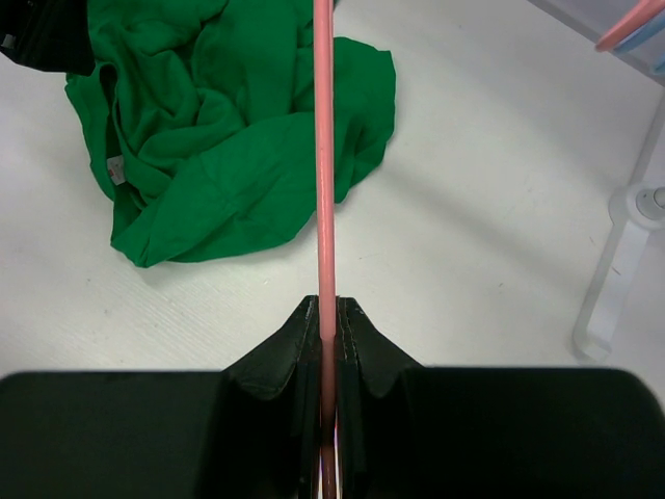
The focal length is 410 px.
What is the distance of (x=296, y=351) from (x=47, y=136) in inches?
17.81

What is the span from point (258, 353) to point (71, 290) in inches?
14.87

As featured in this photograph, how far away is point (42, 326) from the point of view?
37.8 cm

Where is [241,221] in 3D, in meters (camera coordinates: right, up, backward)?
(-0.079, 0.023, -0.372)

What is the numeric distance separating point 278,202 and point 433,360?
219 mm

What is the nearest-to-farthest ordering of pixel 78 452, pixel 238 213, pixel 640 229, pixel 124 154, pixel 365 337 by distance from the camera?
pixel 78 452
pixel 365 337
pixel 238 213
pixel 124 154
pixel 640 229

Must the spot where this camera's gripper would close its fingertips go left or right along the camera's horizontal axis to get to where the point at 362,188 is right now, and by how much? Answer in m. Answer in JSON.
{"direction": "right", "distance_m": 0.036}

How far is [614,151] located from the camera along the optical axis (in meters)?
0.486

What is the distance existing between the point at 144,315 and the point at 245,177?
16.4cm

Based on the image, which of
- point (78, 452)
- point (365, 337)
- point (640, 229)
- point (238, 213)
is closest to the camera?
point (78, 452)

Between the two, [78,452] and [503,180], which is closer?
[78,452]

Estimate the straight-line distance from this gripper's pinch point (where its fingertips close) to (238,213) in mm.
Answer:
238

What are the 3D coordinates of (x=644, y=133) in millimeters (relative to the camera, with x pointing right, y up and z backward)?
(388, 140, -497)

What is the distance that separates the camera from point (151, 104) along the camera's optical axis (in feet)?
1.355

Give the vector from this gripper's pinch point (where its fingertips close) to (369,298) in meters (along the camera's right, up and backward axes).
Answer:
(0.041, -0.031, -0.268)

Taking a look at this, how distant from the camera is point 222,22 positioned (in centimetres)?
44.1

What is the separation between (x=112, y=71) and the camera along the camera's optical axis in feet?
1.340

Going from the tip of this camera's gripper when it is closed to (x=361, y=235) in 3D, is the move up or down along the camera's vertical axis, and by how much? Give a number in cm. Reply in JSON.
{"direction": "up", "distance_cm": 3.4}

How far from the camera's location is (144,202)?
401mm

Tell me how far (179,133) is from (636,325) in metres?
0.526

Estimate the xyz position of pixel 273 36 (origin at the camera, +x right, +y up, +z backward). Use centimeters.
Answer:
(-5.9, 22.5, -43.4)

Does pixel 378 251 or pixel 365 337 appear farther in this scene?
pixel 378 251

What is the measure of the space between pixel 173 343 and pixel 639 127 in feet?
1.942

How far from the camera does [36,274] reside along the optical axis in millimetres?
387

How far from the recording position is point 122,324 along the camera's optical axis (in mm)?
386

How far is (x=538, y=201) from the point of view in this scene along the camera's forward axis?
18.16 inches

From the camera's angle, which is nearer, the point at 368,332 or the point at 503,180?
the point at 368,332
